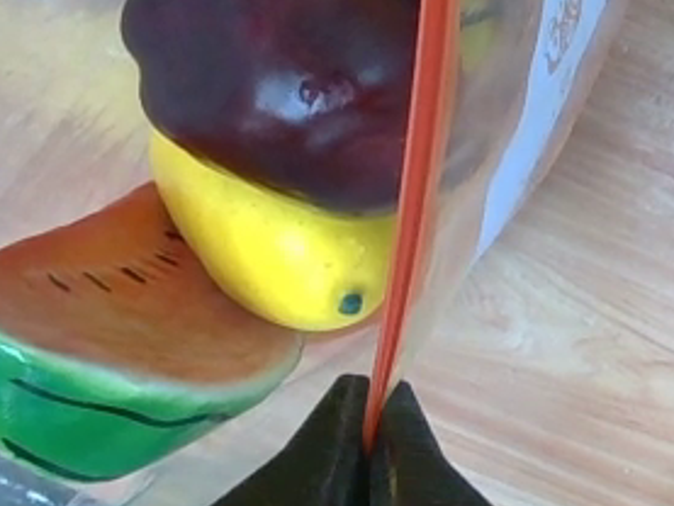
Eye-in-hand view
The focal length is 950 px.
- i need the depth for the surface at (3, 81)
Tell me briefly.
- Measured from the camera, the surface at (3, 81) is 394 millimetres away.
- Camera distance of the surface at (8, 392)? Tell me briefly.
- In this image, the depth of the surface at (8, 392) is roughly 195 millimetres.
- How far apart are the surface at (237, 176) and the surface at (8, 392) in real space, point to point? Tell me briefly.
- The distance separating the surface at (237, 176) and the surface at (8, 392) is roughly 69 millimetres.
